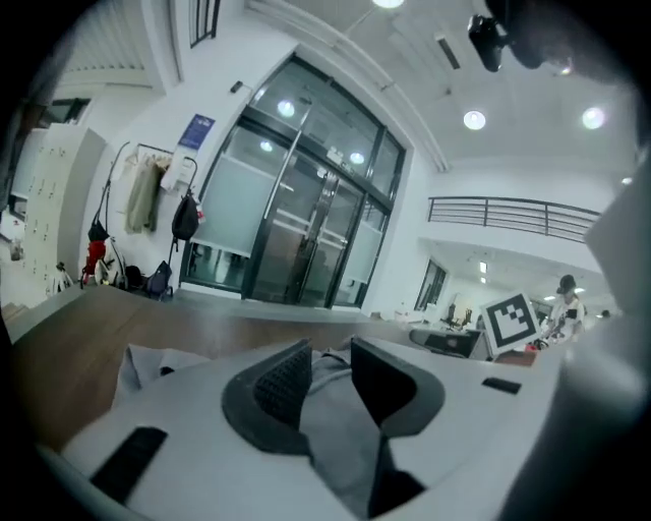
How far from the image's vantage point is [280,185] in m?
2.082

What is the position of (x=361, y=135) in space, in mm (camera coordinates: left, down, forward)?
(-699, -2700, 2669)

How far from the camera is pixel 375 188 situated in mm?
2961

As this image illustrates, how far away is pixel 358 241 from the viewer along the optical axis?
3.124 meters

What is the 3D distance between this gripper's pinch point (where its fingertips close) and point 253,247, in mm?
2220

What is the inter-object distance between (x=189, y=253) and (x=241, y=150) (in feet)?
5.286

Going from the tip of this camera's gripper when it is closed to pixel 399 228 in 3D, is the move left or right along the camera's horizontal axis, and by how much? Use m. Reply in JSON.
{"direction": "right", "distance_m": 1.591}

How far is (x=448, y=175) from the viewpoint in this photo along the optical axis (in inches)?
137.27

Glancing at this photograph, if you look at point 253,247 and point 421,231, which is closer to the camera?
point 253,247

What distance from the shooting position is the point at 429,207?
3.793 metres

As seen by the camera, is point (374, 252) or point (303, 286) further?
point (374, 252)

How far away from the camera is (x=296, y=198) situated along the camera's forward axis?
226.8 cm

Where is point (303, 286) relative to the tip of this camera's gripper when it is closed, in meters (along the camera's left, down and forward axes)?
(0.439, 0.350, 2.518)

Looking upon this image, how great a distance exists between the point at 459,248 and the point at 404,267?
175.0 centimetres

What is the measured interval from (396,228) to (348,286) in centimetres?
166.9

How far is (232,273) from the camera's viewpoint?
6.710 feet

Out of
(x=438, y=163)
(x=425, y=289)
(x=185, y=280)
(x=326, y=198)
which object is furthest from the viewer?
(x=425, y=289)

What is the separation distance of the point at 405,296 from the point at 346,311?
1.918 meters

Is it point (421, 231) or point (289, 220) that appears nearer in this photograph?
point (289, 220)

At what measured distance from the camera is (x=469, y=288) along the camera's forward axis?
536.3cm

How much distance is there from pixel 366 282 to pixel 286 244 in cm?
205.7

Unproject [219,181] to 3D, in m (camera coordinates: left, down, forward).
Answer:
(1.466, -1.098, 1.667)

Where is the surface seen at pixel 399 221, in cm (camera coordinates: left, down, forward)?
(-158.2, -94.2, 320.7)

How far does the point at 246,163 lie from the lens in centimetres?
179.2

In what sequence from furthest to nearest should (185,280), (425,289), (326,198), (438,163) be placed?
(425,289)
(438,163)
(326,198)
(185,280)

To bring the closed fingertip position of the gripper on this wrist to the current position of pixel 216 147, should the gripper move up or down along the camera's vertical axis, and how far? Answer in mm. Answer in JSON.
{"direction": "up", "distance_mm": 1465}

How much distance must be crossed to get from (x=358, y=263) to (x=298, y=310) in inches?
63.03
